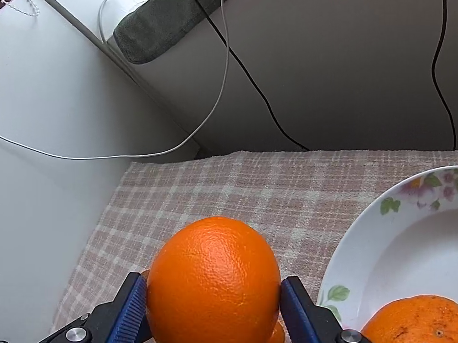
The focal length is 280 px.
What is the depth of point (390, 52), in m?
0.22
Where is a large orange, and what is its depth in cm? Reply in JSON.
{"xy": [214, 282], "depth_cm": 10.4}
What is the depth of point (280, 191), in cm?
26.0
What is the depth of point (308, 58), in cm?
28.5
